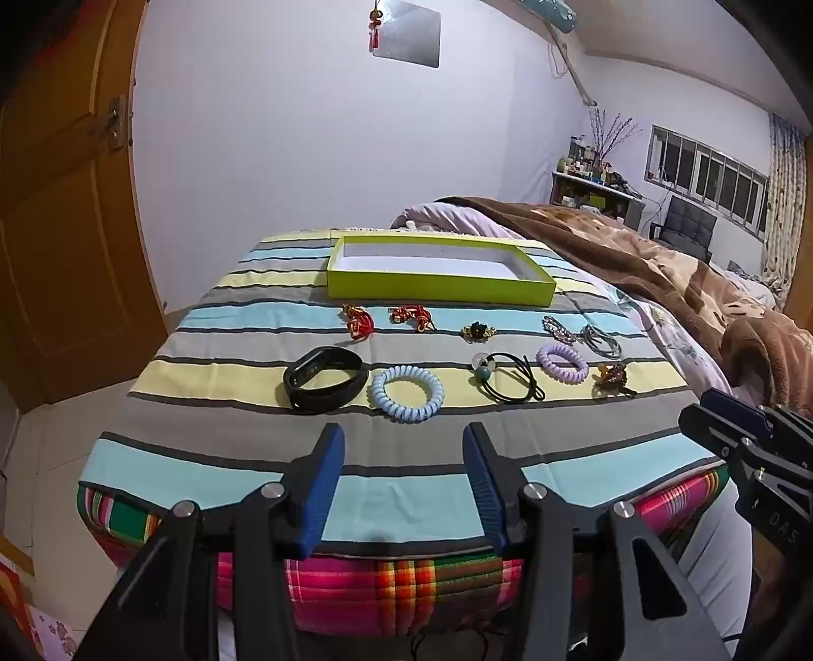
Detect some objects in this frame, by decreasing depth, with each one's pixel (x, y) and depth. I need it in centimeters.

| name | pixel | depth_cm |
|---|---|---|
| green white box | [405, 267] | 43.3 |
| red braided string | [423, 318] | 30.6 |
| red braided string | [360, 325] | 29.6 |
| purple coil hair tie | [561, 349] | 28.5 |
| black cord bracelet | [483, 365] | 25.9 |
| light blue coil hair tie | [379, 397] | 22.0 |
| black wristband | [326, 399] | 21.2 |

